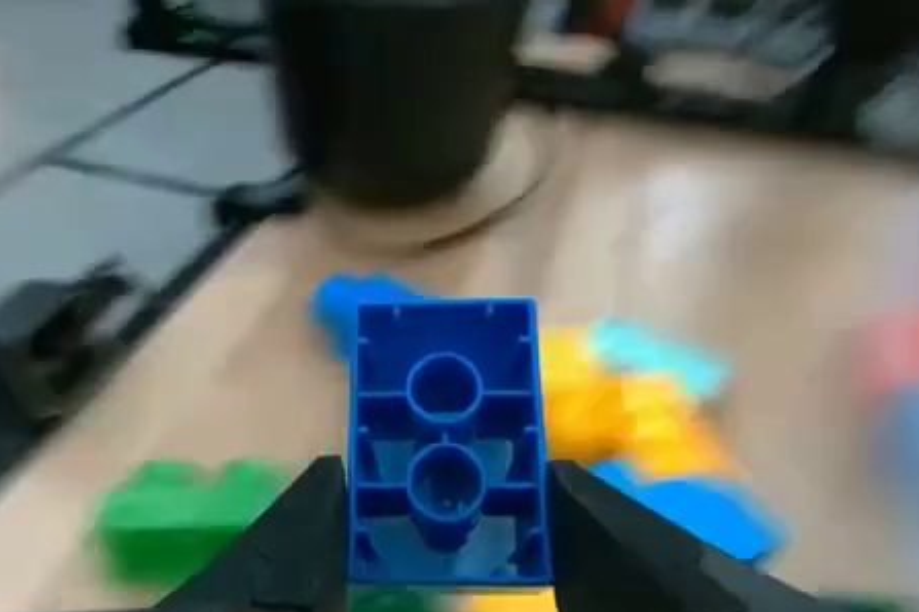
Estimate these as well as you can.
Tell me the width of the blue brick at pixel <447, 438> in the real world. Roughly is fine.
roughly 29mm
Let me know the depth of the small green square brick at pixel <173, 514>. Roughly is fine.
roughly 219mm
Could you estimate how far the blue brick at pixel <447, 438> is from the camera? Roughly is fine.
roughly 98mm
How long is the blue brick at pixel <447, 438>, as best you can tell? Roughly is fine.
roughly 43mm
